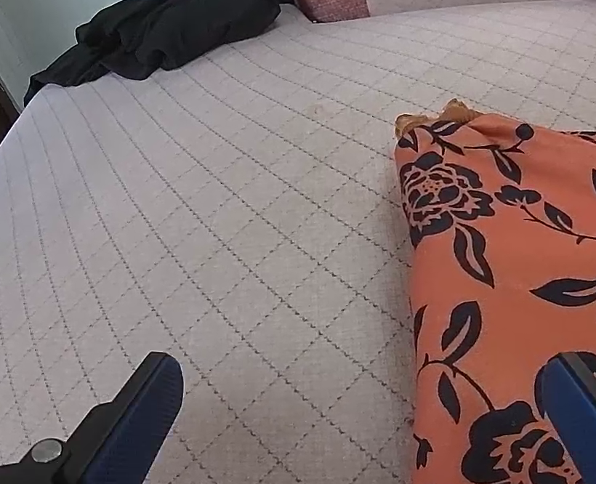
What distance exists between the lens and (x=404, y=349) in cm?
22.0

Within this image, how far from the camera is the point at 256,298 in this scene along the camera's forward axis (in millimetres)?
267

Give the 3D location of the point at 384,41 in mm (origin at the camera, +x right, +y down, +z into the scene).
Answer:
(90, -220, 449)

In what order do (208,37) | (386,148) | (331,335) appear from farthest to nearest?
1. (208,37)
2. (386,148)
3. (331,335)

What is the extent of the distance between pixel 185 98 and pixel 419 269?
0.374 meters

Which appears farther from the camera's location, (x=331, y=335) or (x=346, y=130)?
(x=346, y=130)

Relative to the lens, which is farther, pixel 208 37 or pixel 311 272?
pixel 208 37

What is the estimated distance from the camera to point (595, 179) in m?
0.202

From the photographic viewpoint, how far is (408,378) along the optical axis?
0.686 ft

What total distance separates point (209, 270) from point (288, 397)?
10.8 centimetres

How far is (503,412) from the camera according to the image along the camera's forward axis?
5.50 inches

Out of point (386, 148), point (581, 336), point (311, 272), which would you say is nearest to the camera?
point (581, 336)

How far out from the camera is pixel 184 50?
1.647ft

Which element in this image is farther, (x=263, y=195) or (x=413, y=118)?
(x=263, y=195)

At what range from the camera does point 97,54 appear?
60.1 centimetres

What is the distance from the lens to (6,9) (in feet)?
2.691

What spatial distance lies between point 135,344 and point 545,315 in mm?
234

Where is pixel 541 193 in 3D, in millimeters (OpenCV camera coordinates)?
(129, -26, 212)

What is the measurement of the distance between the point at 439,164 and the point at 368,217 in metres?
0.066

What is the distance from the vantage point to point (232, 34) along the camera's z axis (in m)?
0.506

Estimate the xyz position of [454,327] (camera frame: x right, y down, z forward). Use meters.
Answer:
(0.060, 0.034, 0.164)

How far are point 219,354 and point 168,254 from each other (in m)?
0.097

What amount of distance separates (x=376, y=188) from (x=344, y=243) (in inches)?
2.01
